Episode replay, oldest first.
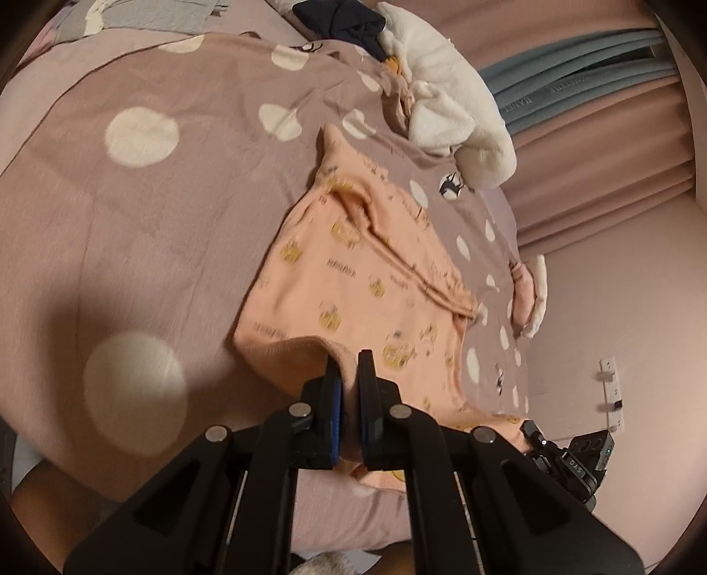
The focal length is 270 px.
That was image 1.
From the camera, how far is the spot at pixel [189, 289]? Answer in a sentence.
Seen from the camera, the spot at pixel [189, 289] lies at a depth of 15.2 cm.
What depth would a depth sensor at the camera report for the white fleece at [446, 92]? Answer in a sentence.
Looking through the camera, the white fleece at [446, 92] is about 46.4 cm away.
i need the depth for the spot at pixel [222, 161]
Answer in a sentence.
From the viewpoint of this photo, the spot at pixel [222, 161] is 19.5 cm away.
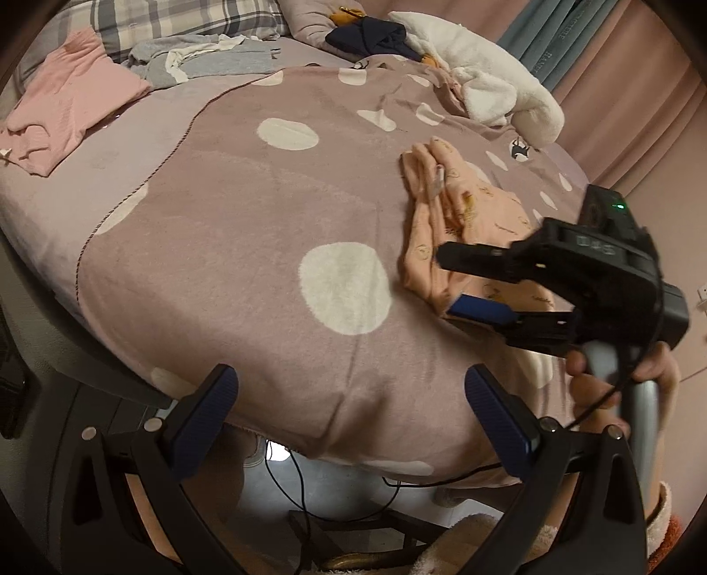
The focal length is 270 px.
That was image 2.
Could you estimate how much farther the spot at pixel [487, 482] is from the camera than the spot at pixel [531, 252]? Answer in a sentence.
Relative to the spot at pixel [531, 252], the spot at pixel [487, 482] is further back by 7.5 cm.
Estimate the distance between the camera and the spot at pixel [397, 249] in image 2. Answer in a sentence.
The distance from the camera to the spot at pixel [397, 249] in image 2 is 20.1 cm.
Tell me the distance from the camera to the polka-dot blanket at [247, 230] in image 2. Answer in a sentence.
The polka-dot blanket at [247, 230] in image 2 has a depth from the camera of 15.9 cm.
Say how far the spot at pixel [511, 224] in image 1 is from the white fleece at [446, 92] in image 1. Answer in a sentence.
The spot at pixel [511, 224] in image 1 and the white fleece at [446, 92] in image 1 are 89.4 cm apart.
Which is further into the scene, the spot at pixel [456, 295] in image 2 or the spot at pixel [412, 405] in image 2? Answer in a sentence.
Between the spot at pixel [456, 295] in image 2 and the spot at pixel [412, 405] in image 2, the greater distance from the camera belongs to the spot at pixel [456, 295] in image 2.
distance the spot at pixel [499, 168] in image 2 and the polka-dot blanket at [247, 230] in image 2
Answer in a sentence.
A straight line from the spot at pixel [499, 168] in image 2 to the polka-dot blanket at [247, 230] in image 2 would be 52.3 cm long.
